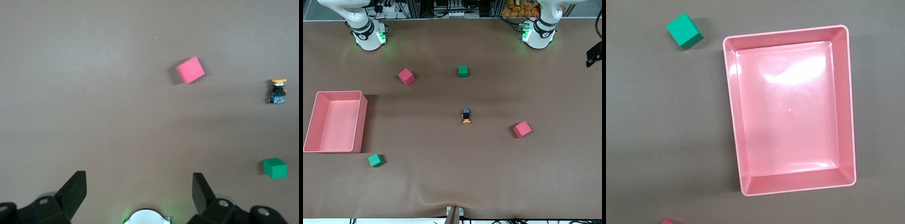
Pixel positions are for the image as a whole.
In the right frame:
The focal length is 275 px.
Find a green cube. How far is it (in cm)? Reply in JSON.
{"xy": [683, 31], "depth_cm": 56.2}
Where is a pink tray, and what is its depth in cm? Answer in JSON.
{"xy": [789, 181], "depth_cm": 62.5}
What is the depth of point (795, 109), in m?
0.641
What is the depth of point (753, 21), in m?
0.604
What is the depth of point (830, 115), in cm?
64.3
